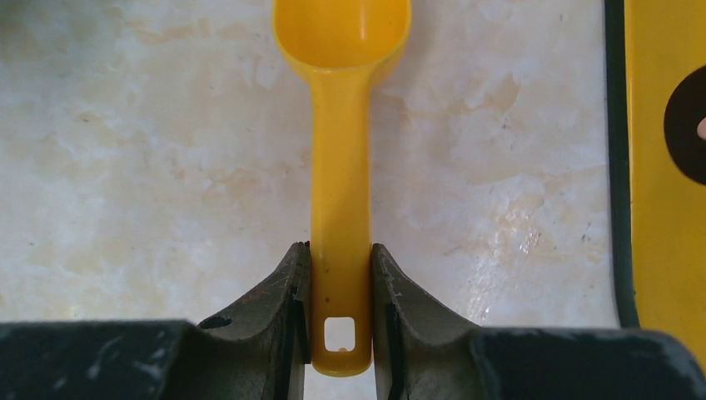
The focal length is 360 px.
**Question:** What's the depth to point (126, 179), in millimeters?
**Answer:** Roughly 238 mm.

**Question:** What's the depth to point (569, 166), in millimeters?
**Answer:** Roughly 190 mm.

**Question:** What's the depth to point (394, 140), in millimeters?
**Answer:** Roughly 205 mm.

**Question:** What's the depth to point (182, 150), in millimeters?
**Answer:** Roughly 229 mm.

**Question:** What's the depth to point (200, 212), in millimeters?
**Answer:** Roughly 231 mm.

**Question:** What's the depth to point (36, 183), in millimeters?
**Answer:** Roughly 251 mm.

